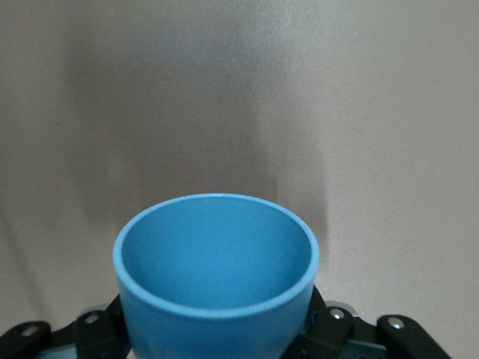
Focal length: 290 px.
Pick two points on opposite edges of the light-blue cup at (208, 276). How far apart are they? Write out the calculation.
Physical size ~ 6.4 cm
Endpoints: (117, 276), (314, 276)
Size in pixels = 314 - 117 = 197 px
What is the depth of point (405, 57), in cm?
16.4
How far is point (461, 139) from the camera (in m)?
0.166
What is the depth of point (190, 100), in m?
0.168
